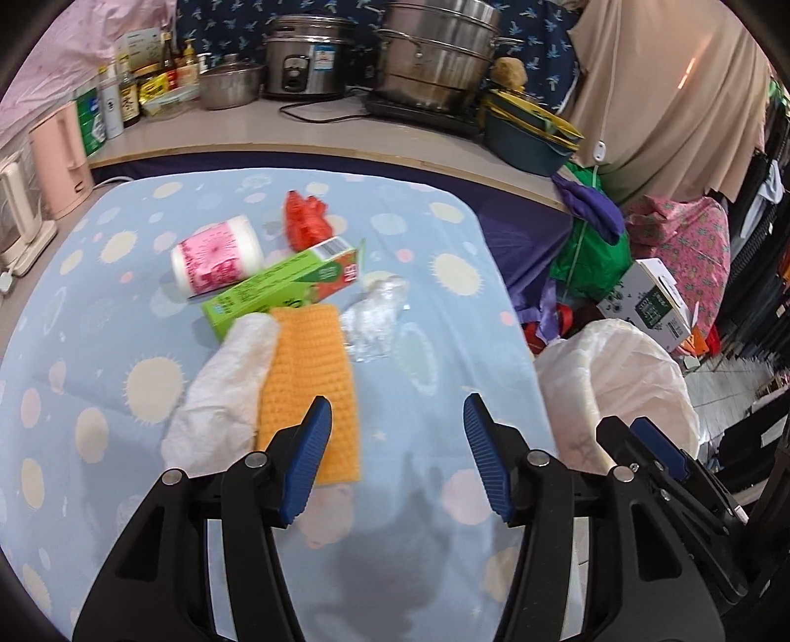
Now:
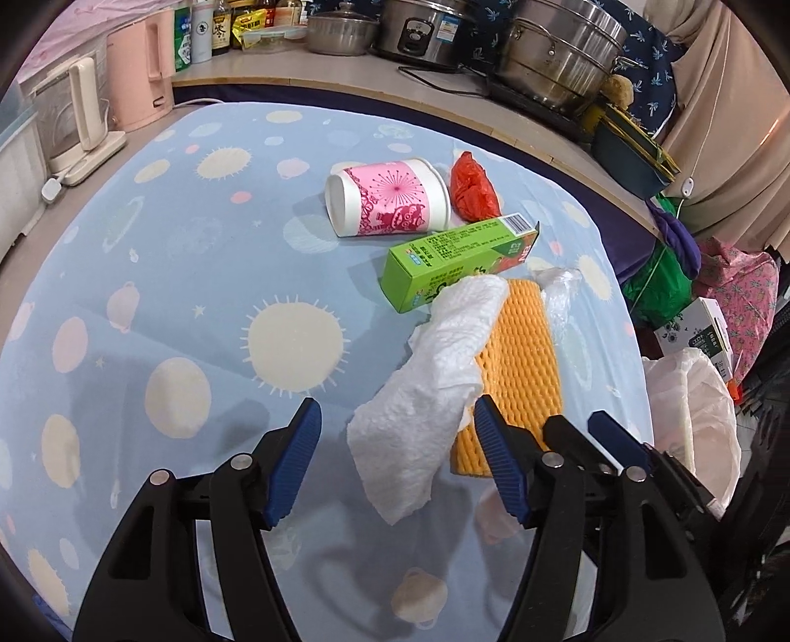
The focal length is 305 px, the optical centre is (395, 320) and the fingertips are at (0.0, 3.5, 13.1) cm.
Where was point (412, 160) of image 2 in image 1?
[235, 217]
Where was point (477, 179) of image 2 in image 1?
[302, 213]
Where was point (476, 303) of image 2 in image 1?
[231, 341]
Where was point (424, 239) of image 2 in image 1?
[233, 288]
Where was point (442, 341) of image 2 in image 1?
[198, 376]
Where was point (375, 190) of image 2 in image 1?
[201, 255]
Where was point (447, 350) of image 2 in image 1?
[197, 383]
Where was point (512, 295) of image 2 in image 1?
[301, 322]
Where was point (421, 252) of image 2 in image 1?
[225, 302]
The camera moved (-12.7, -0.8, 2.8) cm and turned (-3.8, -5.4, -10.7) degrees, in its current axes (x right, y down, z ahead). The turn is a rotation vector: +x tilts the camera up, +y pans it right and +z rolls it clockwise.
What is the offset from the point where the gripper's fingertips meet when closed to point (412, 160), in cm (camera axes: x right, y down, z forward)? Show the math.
In image 1: (235, 217)
Lens distortion: too large to triangulate
Estimated depth ≈ 23.9 cm
Right of the camera ≈ 1.4 cm
Down from the camera ≈ -14.0 cm
From the fingertips = (right, down, depth) − fingertips = (1.4, -14.0, 23.9) − (0.0, 3.5, 13.1) = (1.4, -17.5, 10.8) cm
If I closed now, would that point be between the fingertips? no
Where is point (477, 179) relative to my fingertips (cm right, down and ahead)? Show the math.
In image 1: (302, 213)
Lens distortion: too large to triangulate
Estimated depth ≈ 26.9 cm
Right of the camera ≈ 8.0 cm
Down from the camera ≈ -13.9 cm
From the fingertips = (right, down, depth) − fingertips = (8.0, -13.9, 26.9) − (0.0, 3.5, 13.1) = (8.0, -17.4, 13.8) cm
If I closed now, would that point be between the fingertips? no
